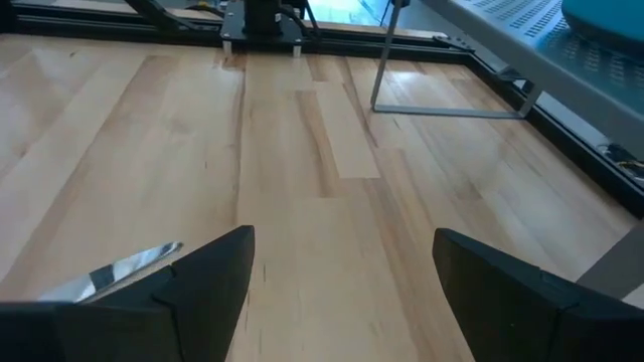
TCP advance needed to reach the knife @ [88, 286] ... 7 cm
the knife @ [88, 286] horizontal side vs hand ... Left
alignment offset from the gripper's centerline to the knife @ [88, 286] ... Left by 16 cm, then down by 8 cm
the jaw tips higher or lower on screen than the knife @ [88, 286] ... Higher
